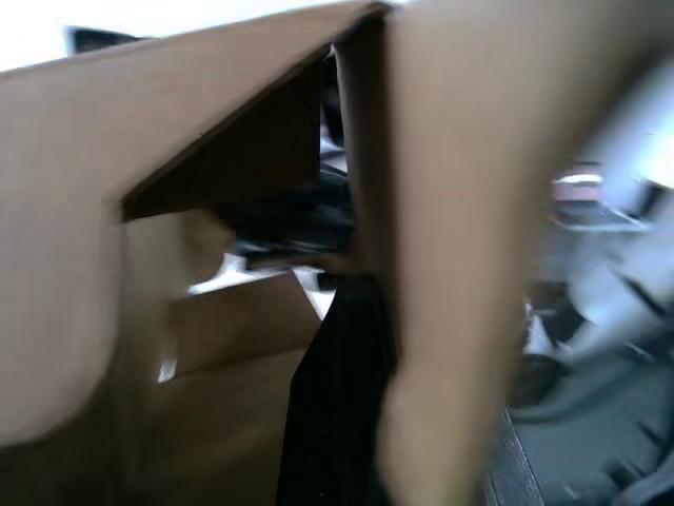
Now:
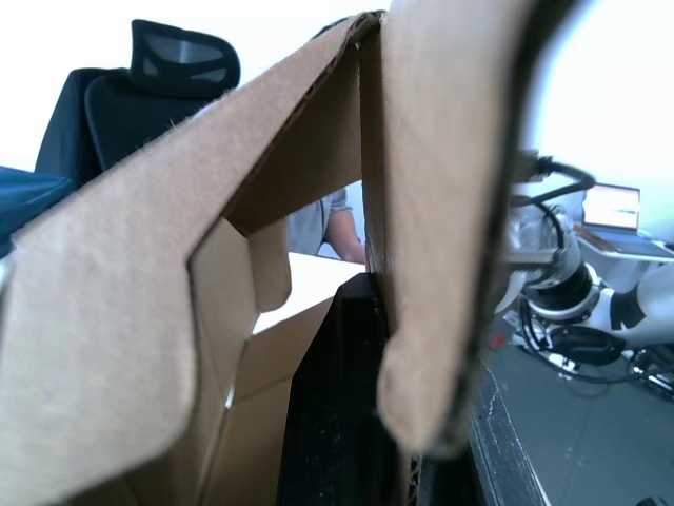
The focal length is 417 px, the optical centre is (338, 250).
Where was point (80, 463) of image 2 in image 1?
out of view
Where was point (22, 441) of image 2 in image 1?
out of view
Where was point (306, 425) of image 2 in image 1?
on the gripper
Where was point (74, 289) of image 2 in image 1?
out of view
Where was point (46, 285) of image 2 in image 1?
out of view
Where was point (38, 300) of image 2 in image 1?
out of view
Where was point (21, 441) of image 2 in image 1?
out of view
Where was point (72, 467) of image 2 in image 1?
out of view
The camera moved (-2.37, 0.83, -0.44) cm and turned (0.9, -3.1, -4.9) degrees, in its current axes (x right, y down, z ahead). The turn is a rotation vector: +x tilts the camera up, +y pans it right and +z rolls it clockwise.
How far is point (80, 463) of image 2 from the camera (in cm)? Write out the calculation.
Same point in image 1: out of view, so can't triangulate
Depth ≈ 5.5 cm
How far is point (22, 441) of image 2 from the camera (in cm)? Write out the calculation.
Same point in image 1: out of view, so can't triangulate
Depth ≈ 5.4 cm
